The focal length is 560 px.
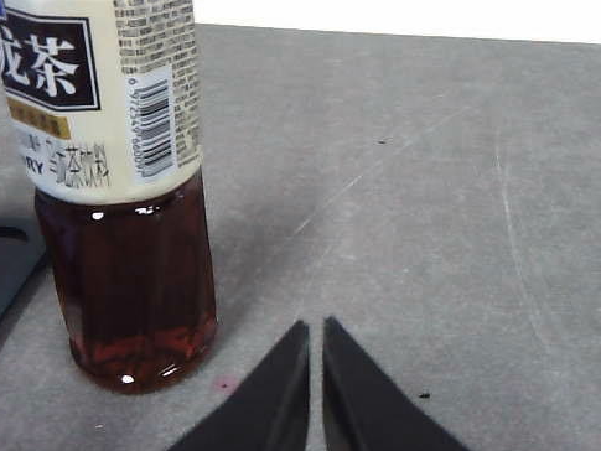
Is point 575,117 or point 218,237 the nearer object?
point 218,237

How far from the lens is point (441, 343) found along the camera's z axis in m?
0.28

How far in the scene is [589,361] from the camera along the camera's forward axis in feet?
0.89

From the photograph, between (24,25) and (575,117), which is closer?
(24,25)

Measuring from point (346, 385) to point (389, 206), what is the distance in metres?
0.29

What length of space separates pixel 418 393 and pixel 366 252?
0.10 m

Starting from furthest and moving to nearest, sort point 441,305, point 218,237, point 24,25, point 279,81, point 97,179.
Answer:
point 279,81, point 218,237, point 441,305, point 97,179, point 24,25

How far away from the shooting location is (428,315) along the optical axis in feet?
0.96

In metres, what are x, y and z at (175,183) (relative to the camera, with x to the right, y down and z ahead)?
(-0.044, -0.015, 0.198)

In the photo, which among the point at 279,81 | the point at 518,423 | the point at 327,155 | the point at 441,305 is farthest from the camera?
the point at 279,81

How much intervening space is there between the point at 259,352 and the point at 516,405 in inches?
4.63

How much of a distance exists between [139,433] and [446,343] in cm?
14.7

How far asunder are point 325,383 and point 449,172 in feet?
1.07

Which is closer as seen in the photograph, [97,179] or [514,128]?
[97,179]

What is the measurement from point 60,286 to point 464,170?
297 mm

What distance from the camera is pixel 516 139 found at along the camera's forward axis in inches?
18.14

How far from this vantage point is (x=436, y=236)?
34.8 cm

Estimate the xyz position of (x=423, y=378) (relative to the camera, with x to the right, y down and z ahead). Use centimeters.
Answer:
(5.6, 7.0, 25.9)

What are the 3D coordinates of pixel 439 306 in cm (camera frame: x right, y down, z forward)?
(7.4, 4.3, 29.7)

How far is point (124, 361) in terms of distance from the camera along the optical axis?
23.6 cm

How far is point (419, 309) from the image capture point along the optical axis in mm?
295

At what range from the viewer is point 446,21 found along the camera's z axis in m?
0.66

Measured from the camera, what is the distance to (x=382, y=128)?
466 millimetres
